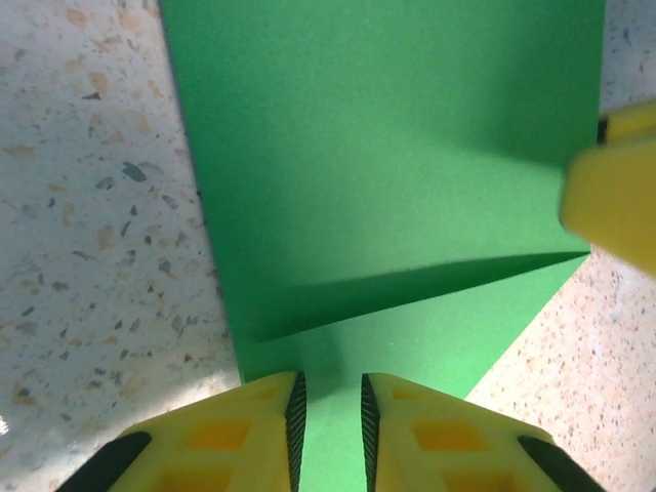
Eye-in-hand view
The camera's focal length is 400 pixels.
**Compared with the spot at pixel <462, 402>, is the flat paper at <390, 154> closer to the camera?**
No.

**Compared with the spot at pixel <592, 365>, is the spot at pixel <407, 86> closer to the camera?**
Yes.

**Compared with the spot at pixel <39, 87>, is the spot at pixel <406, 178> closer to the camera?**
No.

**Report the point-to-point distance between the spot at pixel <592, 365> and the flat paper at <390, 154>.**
Approximately 17.2 cm.

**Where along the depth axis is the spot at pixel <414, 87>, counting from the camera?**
Approximately 11.1 cm.

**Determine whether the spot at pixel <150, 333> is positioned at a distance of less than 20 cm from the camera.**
Yes.

